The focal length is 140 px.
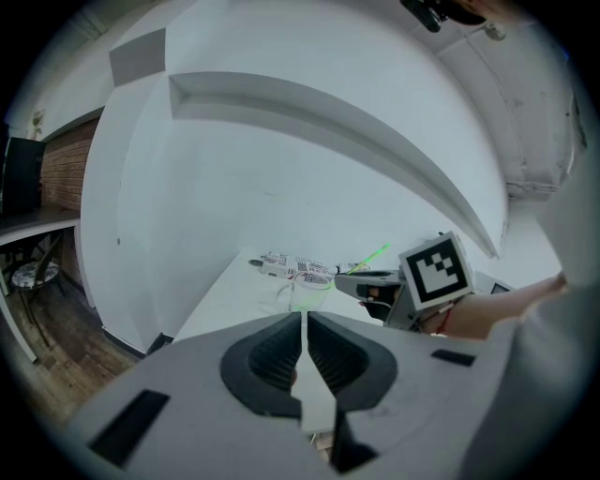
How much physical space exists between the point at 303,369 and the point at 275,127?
80.8 centimetres

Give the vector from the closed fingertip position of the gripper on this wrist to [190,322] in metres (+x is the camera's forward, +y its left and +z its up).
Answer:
(0.093, 0.215, -0.104)

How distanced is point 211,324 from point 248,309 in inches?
3.63

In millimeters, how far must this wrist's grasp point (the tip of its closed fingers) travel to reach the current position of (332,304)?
335

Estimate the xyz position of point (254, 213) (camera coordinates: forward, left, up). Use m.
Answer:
(0.596, 0.204, 0.115)

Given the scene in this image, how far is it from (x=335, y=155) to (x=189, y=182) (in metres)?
0.681

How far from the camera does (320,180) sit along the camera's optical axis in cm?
62.0

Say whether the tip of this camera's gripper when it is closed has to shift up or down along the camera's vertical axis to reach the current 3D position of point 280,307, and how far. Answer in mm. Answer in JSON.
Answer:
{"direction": "down", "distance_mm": 120}

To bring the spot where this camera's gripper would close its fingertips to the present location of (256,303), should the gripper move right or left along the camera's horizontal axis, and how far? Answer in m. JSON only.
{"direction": "left", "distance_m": 0.120}

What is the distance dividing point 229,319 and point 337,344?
269 millimetres

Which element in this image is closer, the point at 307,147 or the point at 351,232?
the point at 307,147

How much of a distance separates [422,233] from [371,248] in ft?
1.545

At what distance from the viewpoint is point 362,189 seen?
2.187 feet

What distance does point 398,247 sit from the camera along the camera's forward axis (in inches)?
31.24

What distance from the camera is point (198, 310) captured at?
238mm

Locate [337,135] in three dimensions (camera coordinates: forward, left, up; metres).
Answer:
(0.587, -0.174, 0.507)

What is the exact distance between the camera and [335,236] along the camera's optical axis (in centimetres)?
69.0

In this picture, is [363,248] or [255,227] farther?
[363,248]

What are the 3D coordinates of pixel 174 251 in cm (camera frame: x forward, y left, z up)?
(55.2, 61.4, -6.0)

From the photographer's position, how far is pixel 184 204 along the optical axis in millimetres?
522

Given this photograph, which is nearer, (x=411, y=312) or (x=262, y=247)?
(x=411, y=312)

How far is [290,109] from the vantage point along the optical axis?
0.521 m

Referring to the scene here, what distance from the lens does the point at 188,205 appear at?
1.734ft

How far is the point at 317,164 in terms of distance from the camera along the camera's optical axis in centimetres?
60.2

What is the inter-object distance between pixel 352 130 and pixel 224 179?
66.1 cm
